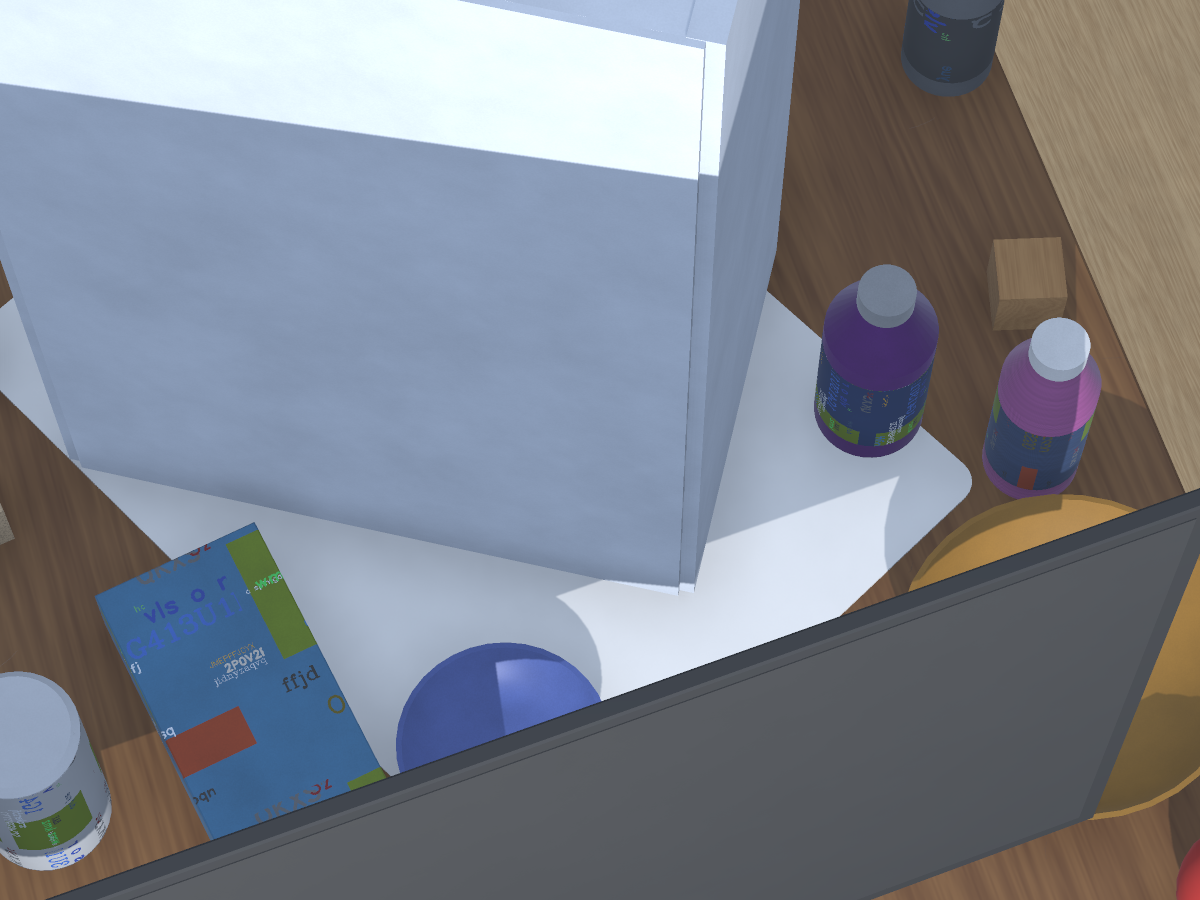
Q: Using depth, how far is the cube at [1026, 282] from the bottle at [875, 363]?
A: Approx. 14 cm
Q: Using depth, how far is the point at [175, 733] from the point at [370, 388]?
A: Approx. 22 cm
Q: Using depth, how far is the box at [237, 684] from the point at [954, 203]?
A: Approx. 50 cm
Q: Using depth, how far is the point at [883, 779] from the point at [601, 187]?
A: Approx. 28 cm
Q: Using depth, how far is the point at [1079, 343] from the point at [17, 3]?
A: Approx. 60 cm
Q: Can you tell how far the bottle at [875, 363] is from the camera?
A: Approx. 174 cm
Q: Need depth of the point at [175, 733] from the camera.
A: Approx. 172 cm
